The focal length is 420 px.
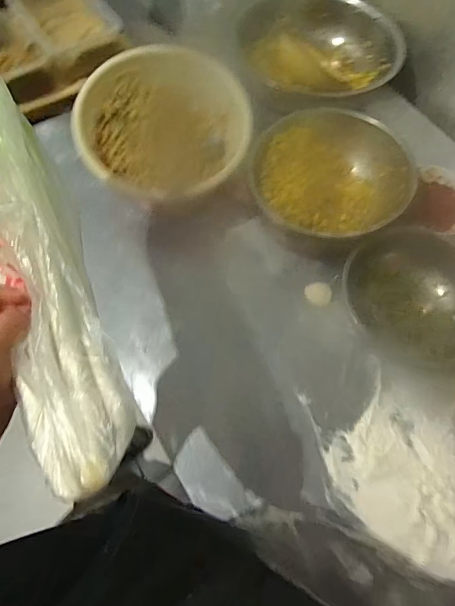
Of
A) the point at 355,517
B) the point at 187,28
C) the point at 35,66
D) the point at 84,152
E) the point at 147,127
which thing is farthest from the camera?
the point at 187,28

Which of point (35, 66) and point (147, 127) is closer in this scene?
point (147, 127)

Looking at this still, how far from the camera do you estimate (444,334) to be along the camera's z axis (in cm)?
66.6

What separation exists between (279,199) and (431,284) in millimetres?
295

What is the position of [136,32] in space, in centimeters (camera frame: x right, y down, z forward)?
(-42.8, -127.7, 186.5)

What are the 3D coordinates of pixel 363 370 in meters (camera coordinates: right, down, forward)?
(0.209, 0.101, 0.645)

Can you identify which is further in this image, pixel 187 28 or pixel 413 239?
pixel 187 28

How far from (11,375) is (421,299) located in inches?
24.10

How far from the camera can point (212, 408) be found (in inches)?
24.82

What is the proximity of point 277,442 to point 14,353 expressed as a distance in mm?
392

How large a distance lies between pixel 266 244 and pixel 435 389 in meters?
0.350

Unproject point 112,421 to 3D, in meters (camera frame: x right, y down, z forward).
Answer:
(-0.083, 0.085, 0.311)

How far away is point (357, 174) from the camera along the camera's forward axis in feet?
2.398

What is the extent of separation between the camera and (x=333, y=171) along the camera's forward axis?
0.714 metres

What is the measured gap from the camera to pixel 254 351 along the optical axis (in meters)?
0.656

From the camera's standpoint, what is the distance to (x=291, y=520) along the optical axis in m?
0.569

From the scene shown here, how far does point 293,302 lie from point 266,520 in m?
0.311

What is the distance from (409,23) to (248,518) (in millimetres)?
982

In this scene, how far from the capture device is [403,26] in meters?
0.846

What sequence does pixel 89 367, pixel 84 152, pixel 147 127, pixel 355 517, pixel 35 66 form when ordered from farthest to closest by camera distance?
pixel 35 66
pixel 147 127
pixel 84 152
pixel 355 517
pixel 89 367

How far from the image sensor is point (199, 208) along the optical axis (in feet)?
2.399

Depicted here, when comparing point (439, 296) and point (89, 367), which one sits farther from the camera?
point (439, 296)

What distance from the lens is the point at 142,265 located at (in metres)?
0.707
